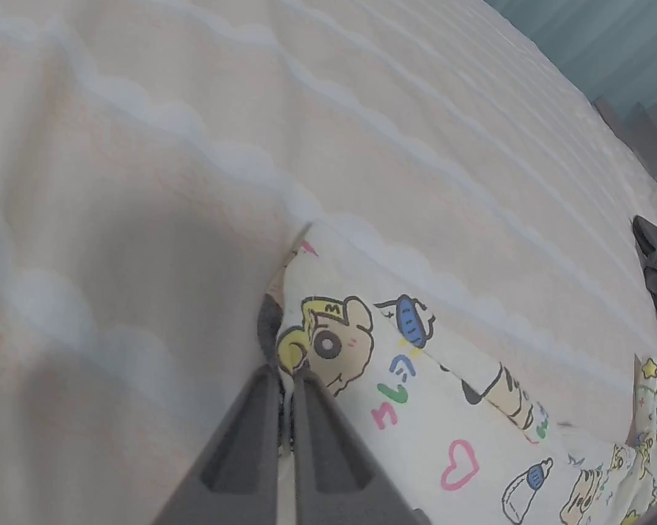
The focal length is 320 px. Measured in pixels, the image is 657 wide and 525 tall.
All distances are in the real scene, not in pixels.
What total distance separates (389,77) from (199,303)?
0.608ft

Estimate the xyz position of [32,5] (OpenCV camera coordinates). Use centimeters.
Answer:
(-14.2, -12.0, 7.9)

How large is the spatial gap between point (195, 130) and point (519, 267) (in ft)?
0.638

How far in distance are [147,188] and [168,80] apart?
54 millimetres

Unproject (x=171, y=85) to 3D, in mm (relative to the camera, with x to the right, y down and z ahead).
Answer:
(-63, -71, 106)

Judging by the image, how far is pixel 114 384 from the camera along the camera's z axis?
0.235 feet

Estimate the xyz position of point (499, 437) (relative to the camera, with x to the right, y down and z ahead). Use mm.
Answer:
(73, 76, 123)

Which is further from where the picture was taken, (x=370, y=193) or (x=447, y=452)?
(x=370, y=193)

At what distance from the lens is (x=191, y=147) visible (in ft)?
0.336

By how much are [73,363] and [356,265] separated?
0.312 ft

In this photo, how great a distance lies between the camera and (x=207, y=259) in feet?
0.310

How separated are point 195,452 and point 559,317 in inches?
8.88

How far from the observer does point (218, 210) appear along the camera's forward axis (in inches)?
3.98

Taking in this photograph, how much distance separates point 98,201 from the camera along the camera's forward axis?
81mm

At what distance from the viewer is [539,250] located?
0.210 m

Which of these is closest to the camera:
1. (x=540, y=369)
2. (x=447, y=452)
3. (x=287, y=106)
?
(x=447, y=452)

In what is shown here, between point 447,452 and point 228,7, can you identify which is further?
point 228,7

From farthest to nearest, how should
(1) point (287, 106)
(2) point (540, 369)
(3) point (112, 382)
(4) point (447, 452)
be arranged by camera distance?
(2) point (540, 369) → (1) point (287, 106) → (4) point (447, 452) → (3) point (112, 382)

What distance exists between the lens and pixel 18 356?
0.059 metres

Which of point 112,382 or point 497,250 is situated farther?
point 497,250

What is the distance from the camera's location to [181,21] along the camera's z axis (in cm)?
11.9

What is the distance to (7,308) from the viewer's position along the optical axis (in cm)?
6.0

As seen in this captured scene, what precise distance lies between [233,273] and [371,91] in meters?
0.140
